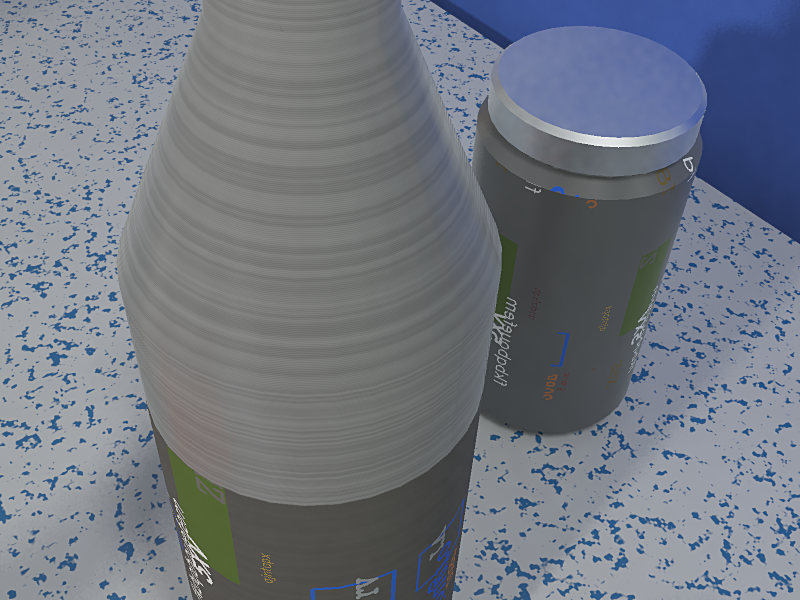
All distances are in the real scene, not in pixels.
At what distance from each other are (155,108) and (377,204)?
421 mm

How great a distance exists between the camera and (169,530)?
0.357 m

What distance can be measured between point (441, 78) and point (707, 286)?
21.1cm

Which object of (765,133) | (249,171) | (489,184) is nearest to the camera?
(249,171)

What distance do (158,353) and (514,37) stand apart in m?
0.505

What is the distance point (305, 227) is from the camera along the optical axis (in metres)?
0.156

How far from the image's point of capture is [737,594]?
34.7 cm

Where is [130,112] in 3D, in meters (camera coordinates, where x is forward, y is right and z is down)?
(0.543, -0.151, -0.105)

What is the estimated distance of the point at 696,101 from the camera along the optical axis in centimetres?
30.8

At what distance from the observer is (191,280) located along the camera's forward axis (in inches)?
6.50

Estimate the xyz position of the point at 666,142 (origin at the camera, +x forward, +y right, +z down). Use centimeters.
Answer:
(29.7, 8.1, -4.8)

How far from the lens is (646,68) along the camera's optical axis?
12.64 inches

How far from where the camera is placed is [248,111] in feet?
0.494

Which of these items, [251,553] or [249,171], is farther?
[251,553]

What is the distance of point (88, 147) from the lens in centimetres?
51.9

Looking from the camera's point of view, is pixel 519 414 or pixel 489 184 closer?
pixel 489 184

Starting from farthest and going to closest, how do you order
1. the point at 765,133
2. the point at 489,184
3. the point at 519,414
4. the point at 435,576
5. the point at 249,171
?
the point at 765,133 > the point at 519,414 > the point at 489,184 > the point at 435,576 > the point at 249,171

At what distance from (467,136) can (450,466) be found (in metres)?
0.355

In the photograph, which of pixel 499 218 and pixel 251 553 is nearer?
pixel 251 553

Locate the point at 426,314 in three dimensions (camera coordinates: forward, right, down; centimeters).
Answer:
(17.0, 0.5, 0.3)

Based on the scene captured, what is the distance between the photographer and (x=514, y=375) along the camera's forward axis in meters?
0.370

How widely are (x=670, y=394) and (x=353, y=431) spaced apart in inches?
10.44

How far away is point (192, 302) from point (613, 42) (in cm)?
21.7
